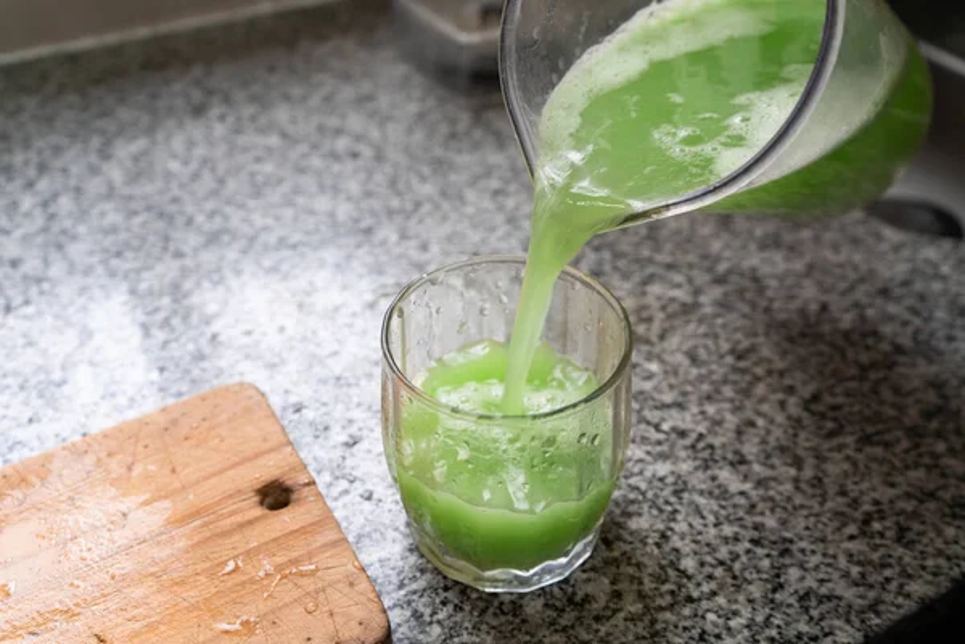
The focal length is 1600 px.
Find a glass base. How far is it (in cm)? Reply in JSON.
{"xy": [505, 573], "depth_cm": 52.5}
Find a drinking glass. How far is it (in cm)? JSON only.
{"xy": [504, 459], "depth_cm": 49.9}
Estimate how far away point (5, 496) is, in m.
0.53
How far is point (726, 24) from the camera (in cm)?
55.4
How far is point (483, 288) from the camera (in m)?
0.57
